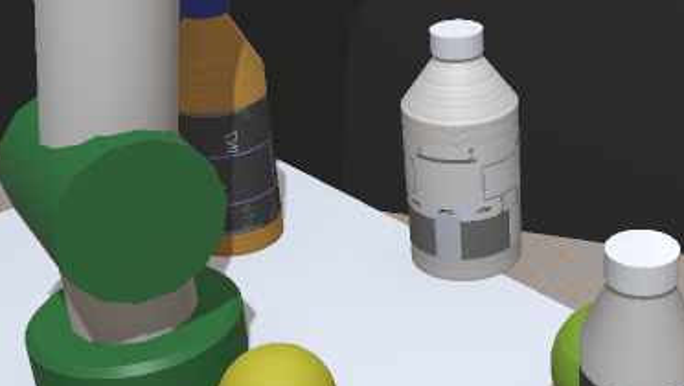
- Work out how far the point at (252,83) is from the bottle at (228,116). (Unit: metres) Digits only.
= 0.024
- From the camera's point of view, is the bottle at (228,116) more than 1 m away? Answer yes or no.
= No
- Identify the one closer to the camera: the point at (640,247) or the point at (252,83).
= point at (640,247)
- Measured from the camera, is the point at (629,287) farther than the point at (681,182)? Answer yes or no.
= No
